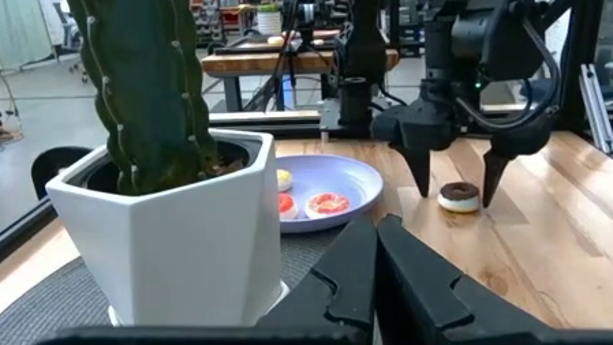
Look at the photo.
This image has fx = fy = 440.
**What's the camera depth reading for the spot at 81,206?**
0.255m.

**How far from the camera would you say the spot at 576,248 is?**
0.395m.

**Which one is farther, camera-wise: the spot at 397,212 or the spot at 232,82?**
The spot at 232,82.

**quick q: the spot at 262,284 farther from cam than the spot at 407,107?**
No.

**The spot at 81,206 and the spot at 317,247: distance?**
0.229m.

